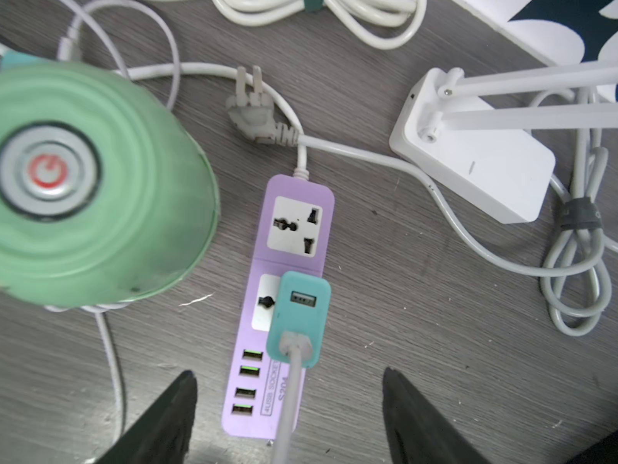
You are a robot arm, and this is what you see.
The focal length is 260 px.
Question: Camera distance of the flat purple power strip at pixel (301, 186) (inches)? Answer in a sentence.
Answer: The flat purple power strip at pixel (301, 186) has a depth from the camera of 6.8 inches.

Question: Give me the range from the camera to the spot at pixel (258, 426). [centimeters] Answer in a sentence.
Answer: The spot at pixel (258, 426) has a depth from the camera of 15.8 centimeters.

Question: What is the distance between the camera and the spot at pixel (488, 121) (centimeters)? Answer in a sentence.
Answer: From where the picture was taken, the spot at pixel (488, 121) is about 18.6 centimeters away.

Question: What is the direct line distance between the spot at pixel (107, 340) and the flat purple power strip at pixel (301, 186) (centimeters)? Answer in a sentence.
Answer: As the crow flies, the spot at pixel (107, 340) to the flat purple power strip at pixel (301, 186) is 16.4 centimeters.

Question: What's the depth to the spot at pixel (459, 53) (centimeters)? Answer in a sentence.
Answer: The estimated depth of the spot at pixel (459, 53) from the camera is 25.6 centimeters.

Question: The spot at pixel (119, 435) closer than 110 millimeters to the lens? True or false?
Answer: false

